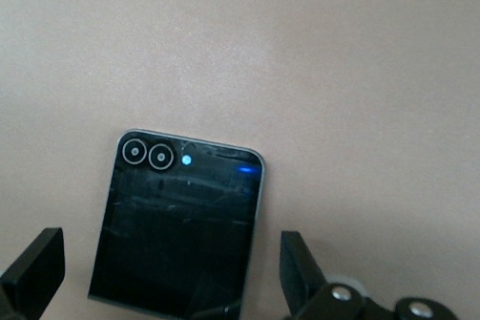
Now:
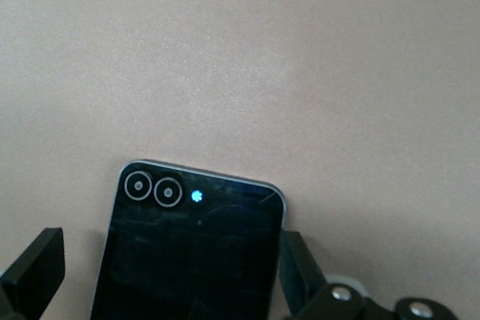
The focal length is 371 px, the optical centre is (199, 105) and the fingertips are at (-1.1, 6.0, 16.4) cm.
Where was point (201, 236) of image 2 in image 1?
[191, 197]
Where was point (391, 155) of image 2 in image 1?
[360, 123]
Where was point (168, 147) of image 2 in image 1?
[161, 119]
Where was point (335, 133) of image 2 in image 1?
[310, 104]
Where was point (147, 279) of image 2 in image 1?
[143, 235]
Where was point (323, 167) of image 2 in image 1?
[300, 135]
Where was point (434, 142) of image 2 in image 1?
[397, 112]
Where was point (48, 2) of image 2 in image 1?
out of view
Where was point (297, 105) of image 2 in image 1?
[276, 80]
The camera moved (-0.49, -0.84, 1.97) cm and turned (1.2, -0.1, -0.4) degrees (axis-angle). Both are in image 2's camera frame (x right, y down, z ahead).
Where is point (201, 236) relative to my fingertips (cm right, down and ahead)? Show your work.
Match in image 1: (191, 197)
Lens distortion: small
Without the rotation = (191, 197) rotated by (-1.2, 0.1, 0.4) degrees = (191, 205)
Disparity in y = 205 - 236 = -31 px
Pixels from centre = 205 - 105 = 100 px
Depth = (focal length · move down - pixels from centre · move ahead) / disparity = (371 · (-0.84) - 100 · 1.97) / (-31) = (-311.64 - 197) / (-31) = -508.64 / (-31) = 16.4 cm
Right of the camera = (x - centre x) · depth / focal length = (201 - 199) · 16.4 / 371 = 0.1 cm
Down from the camera = (y - centre y) · depth / focal length = (236 - 105) · 16.4 / 371 = 5.8 cm
Offset = (right, down, depth) - fingertips = (0.1, 5.8, 16.4) - (-1.1, 6.0, 16.4) = (1.2, -0.2, 0.0) cm
Between the fingers? yes
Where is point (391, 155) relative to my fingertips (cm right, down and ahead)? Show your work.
Match in image 1: (360, 123)
Lens distortion: small
Without the rotation = (360, 123) rotated by (-1.2, 0.1, 0.4) degrees = (361, 132)
Disparity in x = 361 - 391 = -30 px
Pixels from centre = 361 - 199 = 162 px
Depth = (focal length · move right - pixels from centre · move ahead) / disparity = (371 · (-0.49) - 162 · 1.97) / (-30) = (-181.79 - 319.14) / (-30) = -500.93 / (-30) = 16.7 cm
Right of the camera = (x - centre x) · depth / focal length = (391 - 199) · 16.7 / 371 = 8.6 cm
Down from the camera = (y - centre y) · depth / focal length = (155 - 105) · 16.7 / 371 = 2.3 cm
Offset = (right, down, depth) - fingertips = (8.6, 2.3, 16.7) - (-1.1, 6.0, 16.4) = (9.7, -3.7, 0.3) cm
Between the fingers? no
